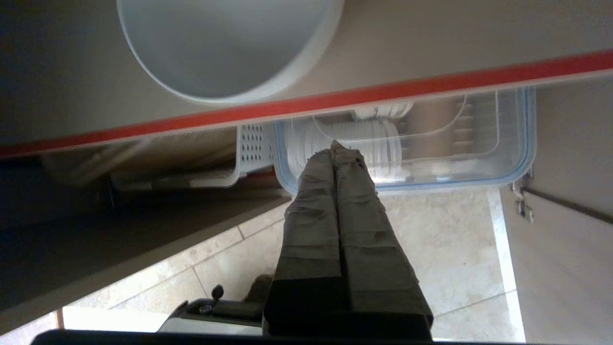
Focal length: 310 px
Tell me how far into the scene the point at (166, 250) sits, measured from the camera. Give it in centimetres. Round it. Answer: Its depth is about 31 cm.
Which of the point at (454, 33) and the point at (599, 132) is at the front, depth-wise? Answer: That would be the point at (454, 33).
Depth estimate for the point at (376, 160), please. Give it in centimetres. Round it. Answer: The point at (376, 160) sits about 39 cm away.
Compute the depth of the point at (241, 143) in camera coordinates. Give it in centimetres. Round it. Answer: 46 cm from the camera.
